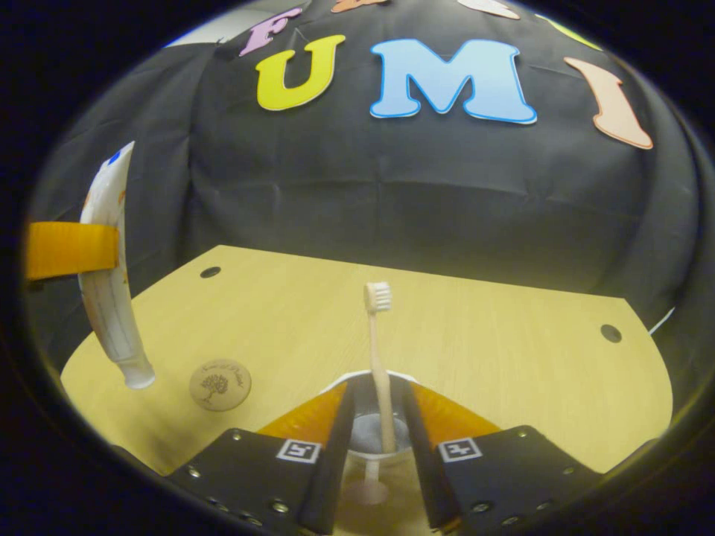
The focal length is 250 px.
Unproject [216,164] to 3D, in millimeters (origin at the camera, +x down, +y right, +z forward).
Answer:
(-416, -516, 674)

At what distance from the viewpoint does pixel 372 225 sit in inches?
22.02

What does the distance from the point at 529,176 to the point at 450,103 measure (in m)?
0.234

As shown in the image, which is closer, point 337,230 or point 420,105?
point 420,105

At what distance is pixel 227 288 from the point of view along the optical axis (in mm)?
445

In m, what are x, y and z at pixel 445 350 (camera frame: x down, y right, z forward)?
(0.120, 0.110, 0.278)

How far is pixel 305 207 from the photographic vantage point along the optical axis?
0.619 meters

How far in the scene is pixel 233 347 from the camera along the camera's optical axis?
29.8cm

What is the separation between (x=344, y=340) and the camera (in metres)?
0.311

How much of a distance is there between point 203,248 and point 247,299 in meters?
0.536

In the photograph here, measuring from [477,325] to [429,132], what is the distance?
0.429 m

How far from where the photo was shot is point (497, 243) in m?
0.437

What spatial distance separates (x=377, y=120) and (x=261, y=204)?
43.4cm

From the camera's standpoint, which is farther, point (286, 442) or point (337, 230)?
point (337, 230)

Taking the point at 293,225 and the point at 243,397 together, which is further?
the point at 293,225

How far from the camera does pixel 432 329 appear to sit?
31.6 centimetres

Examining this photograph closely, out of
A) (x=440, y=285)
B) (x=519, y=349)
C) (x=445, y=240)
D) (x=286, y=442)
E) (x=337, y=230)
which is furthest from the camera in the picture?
(x=337, y=230)

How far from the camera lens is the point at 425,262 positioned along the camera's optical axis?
534 millimetres

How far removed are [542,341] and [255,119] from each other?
93.5 cm

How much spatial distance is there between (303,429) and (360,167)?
0.550 metres

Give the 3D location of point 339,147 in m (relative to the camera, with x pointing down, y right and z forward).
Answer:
(-0.329, -0.049, 0.511)

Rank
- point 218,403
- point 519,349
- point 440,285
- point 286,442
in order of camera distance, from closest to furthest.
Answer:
point 286,442
point 218,403
point 519,349
point 440,285

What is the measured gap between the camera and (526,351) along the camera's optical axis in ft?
0.808
